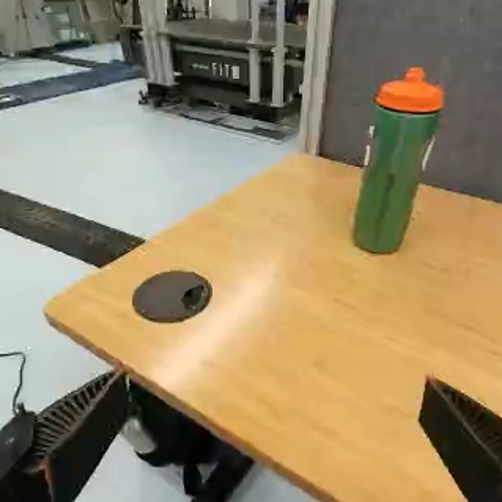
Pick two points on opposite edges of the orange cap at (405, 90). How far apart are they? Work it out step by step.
True size: about 6.6 cm
Edges: (380, 90), (441, 90)
Size in the image = 441 - 380 = 61 px
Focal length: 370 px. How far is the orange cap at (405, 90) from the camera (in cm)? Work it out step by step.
Distance from the camera = focal length * true size / size in the image = 370 * 6.6 / 61 = 40.0 cm
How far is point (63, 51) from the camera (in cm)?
526.9
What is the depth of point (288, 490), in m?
0.952
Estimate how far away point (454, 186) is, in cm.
71.1
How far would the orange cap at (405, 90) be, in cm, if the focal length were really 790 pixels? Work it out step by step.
Distance from the camera = focal length * true size / size in the image = 790 * 6.6 / 61 = 85.5 cm
